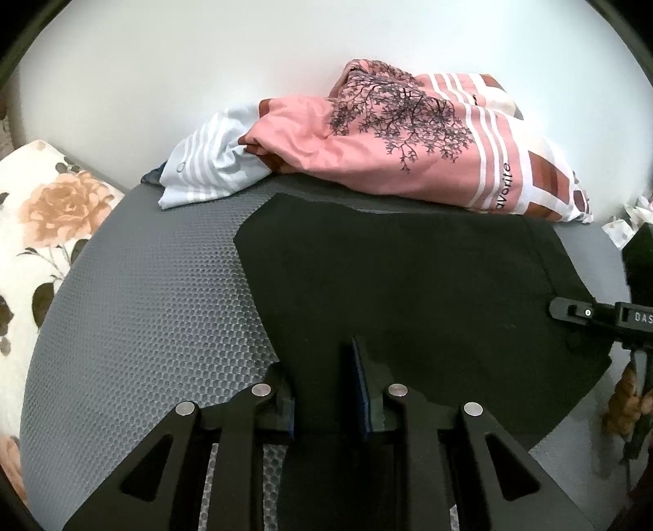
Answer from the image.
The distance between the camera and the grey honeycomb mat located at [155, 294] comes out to 17.5 cm.
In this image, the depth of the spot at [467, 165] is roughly 23.0 cm.
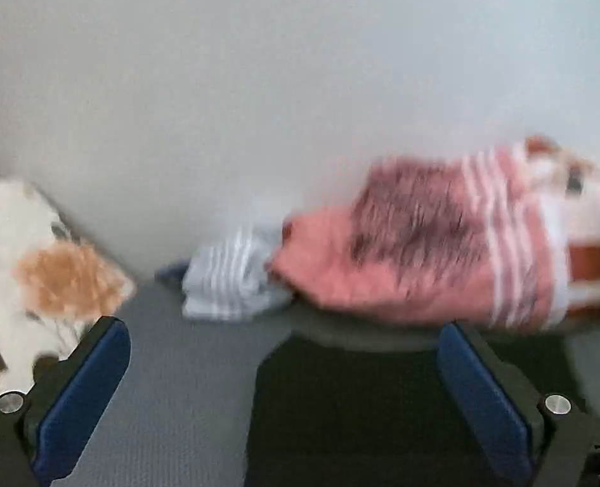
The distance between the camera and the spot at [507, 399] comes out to 7.5 cm.
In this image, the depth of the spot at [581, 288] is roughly 37.0 cm.
